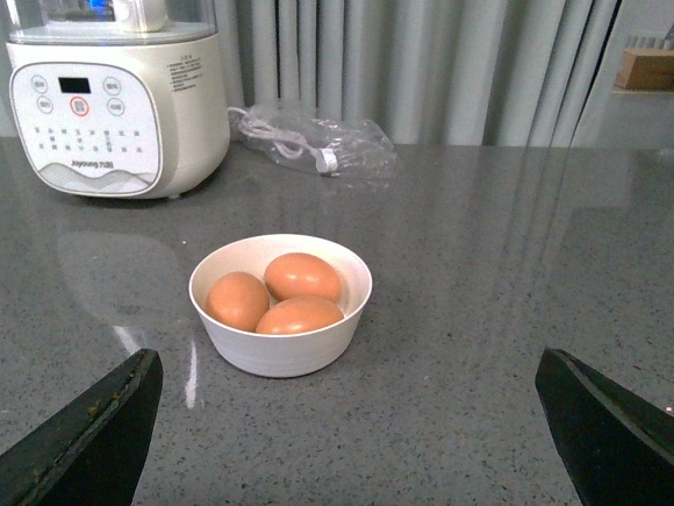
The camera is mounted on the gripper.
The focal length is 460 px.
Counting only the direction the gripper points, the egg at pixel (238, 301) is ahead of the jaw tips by 16.6 centimetres.
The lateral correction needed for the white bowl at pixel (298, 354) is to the left.
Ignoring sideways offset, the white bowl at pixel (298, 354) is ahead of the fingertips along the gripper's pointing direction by 13.2 centimetres.
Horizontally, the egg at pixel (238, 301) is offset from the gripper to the left.
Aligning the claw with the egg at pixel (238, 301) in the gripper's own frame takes 5.0 centimetres to the left and 10.3 centimetres down.
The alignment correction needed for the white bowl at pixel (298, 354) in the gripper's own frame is 1.1 centimetres to the left and 11.6 centimetres down.
